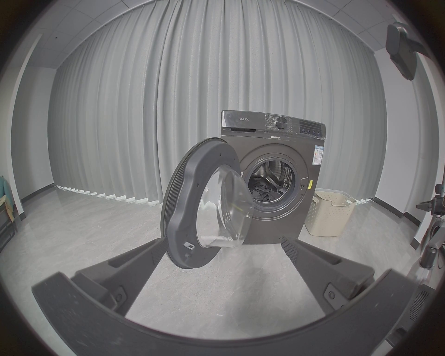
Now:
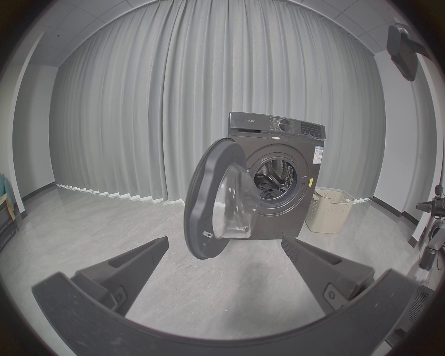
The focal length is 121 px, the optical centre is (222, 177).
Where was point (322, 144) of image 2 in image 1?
[322, 144]
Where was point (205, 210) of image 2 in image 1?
[184, 220]
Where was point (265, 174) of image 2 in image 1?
[263, 175]
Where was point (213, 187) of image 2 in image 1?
[194, 193]
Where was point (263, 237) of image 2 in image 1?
[260, 242]
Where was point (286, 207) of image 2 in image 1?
[284, 210]
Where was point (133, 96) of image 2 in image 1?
[128, 97]
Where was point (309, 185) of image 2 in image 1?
[309, 188]
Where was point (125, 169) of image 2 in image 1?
[121, 171]
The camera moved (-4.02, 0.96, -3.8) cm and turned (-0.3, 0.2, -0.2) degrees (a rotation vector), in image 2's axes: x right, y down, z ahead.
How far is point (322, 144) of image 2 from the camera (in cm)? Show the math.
Match in image 1: (322, 144)
Lens distortion: too large to triangulate
Depth ≈ 58.1 cm
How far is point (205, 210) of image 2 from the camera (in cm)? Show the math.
Match in image 1: (184, 220)
Lens distortion: small
With the camera's turn undone = (184, 220) rotated by (0.3, -0.2, 0.2) degrees = (183, 219)
Parallax in x = 183 - 205 = -22 px
Pixels from centre = 183 - 222 = -39 px
Depth = (focal length × move right - pixels from centre × move ahead) / parallax = (121 × (-4.02) - (-39) × (-3.8)) / (-22) = (-486.42 - 148.2) / (-22) = -634.62 / (-22) = 28.8 cm
